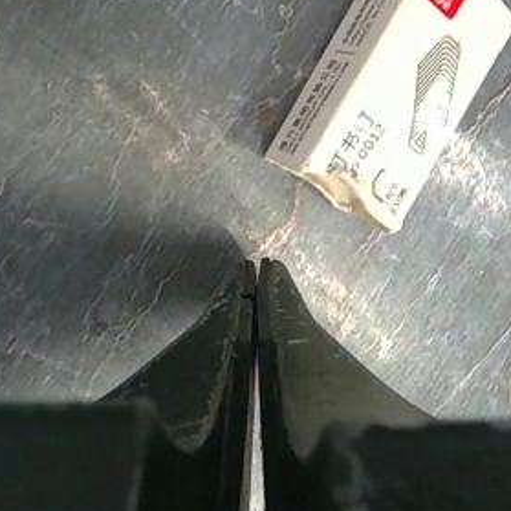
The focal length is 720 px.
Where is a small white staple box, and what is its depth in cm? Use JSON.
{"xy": [425, 28], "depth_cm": 13.9}
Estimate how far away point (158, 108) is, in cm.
13.0
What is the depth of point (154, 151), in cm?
13.2
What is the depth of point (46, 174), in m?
0.122
